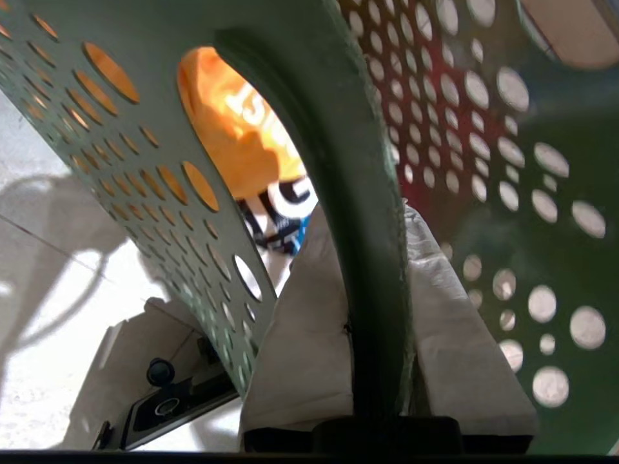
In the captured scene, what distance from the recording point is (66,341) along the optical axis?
1.789 ft

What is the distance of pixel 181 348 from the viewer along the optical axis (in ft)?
1.955

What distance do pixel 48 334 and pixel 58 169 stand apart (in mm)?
208

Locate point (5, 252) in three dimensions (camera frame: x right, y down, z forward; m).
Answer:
(-0.367, 0.025, 0.516)

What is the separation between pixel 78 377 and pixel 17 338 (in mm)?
88

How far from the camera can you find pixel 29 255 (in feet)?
1.724

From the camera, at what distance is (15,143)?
1.677ft

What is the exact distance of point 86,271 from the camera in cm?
54.7

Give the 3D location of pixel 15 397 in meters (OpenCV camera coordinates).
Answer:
(-0.367, 0.208, 0.531)

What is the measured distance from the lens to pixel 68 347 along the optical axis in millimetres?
546

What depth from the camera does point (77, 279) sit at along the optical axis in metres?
0.544

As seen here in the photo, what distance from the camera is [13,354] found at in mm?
527

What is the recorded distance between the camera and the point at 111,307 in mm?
560

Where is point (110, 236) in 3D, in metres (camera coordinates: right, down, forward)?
(-0.260, 0.007, 0.556)
